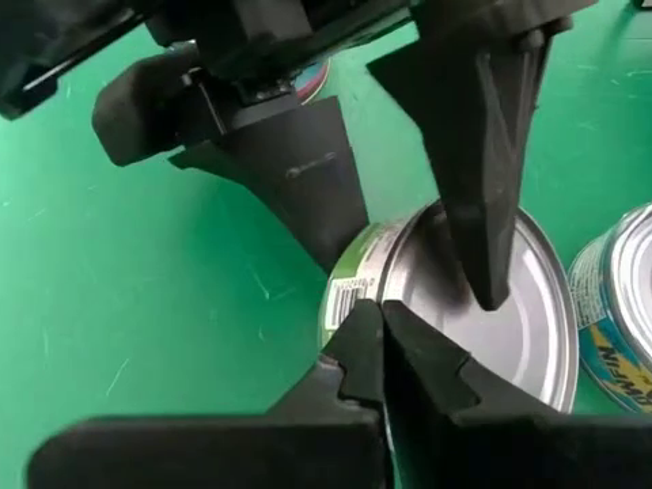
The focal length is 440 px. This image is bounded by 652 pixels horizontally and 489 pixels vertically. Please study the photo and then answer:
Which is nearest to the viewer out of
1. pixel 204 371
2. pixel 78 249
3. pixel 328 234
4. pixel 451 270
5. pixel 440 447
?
pixel 440 447

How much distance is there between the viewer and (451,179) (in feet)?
0.353

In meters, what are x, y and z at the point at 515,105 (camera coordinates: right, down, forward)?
(0.048, -0.035, 0.111)

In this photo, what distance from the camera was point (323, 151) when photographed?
153mm

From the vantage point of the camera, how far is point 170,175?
0.711ft

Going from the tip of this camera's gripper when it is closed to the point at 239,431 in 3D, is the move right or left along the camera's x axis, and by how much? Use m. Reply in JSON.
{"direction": "left", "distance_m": 0.020}

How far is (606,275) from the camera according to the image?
15.6 cm

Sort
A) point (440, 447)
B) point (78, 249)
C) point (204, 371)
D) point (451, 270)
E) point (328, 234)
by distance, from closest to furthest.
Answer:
point (440, 447), point (451, 270), point (328, 234), point (204, 371), point (78, 249)

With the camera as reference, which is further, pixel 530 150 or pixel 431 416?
pixel 530 150

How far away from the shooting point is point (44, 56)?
0.248 ft

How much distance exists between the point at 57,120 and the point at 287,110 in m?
0.153

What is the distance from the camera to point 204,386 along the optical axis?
0.574 feet

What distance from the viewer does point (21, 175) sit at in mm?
216

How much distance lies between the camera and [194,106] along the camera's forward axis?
0.451 ft

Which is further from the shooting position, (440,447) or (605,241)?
(605,241)

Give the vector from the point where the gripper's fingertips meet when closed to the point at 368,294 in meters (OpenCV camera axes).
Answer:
(-0.002, -0.005, 0.006)

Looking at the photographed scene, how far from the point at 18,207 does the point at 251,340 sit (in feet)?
0.427

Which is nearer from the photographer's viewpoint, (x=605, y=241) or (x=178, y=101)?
(x=178, y=101)

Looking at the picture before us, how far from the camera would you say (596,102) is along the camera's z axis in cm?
23.5

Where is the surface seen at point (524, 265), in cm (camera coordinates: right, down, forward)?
(6.4, 0.7, 14.0)

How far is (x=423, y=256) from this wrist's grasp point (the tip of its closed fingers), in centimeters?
2.5

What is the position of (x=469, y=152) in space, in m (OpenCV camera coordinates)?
(0.033, -0.021, 0.101)

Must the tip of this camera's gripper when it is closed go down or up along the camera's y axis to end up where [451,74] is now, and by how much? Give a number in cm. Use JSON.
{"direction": "up", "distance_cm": 5.4}

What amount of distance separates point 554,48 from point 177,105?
22.1 centimetres

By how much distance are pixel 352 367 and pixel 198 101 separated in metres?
0.100

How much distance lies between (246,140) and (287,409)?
95 millimetres

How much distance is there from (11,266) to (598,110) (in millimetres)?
299
